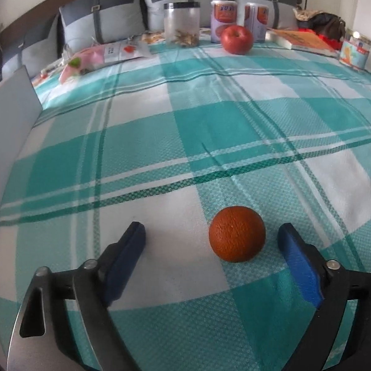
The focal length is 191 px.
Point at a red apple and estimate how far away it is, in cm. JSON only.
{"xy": [237, 39], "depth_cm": 29.7}
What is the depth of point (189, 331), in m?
0.08
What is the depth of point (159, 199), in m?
0.13
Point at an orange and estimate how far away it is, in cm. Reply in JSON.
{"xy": [237, 234], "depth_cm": 9.2}
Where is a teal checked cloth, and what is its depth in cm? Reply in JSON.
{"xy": [213, 130], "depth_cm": 17.4}
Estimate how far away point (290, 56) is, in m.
0.35
